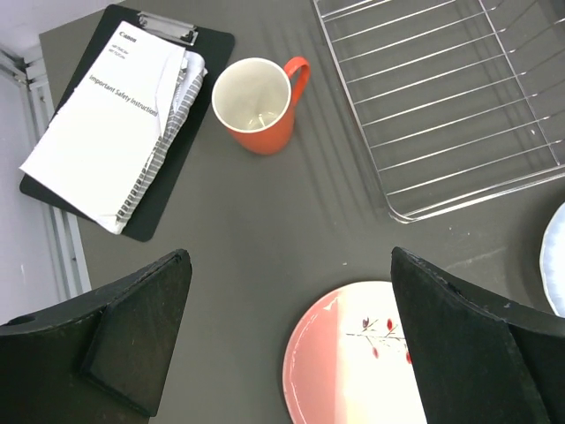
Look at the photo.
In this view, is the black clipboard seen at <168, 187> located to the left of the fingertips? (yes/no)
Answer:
Yes
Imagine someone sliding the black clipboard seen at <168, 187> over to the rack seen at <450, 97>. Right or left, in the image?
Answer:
right
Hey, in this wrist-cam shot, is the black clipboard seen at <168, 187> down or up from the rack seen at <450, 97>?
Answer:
down
